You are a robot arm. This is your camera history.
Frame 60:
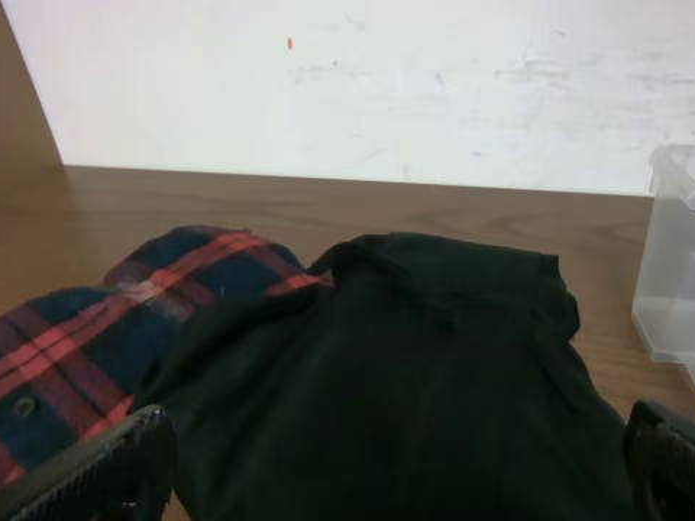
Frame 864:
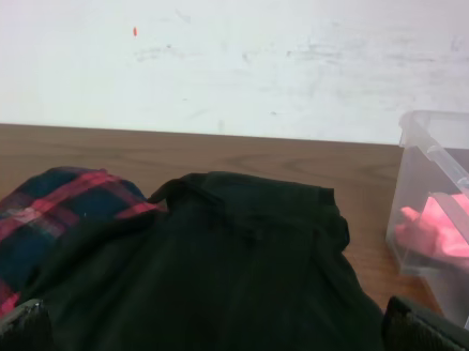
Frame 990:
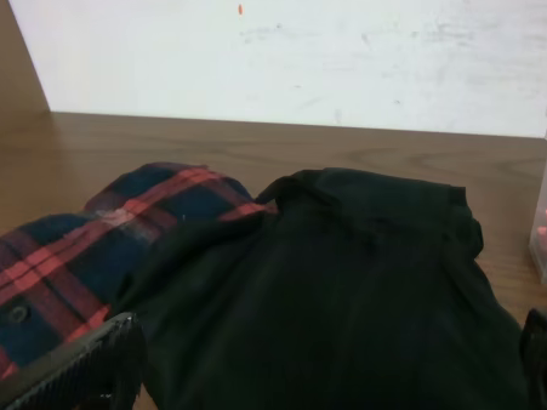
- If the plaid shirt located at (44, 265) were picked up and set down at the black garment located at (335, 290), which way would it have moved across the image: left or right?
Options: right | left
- right
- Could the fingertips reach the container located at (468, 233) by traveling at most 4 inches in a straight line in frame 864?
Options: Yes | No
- No
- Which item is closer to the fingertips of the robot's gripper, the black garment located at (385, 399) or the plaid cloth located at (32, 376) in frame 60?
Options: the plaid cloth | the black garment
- the black garment
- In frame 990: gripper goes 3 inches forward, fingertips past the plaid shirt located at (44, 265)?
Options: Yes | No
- No
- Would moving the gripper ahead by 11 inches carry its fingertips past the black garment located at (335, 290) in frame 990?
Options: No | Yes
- Yes
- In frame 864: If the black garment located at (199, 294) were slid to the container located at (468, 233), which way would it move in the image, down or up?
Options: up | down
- up
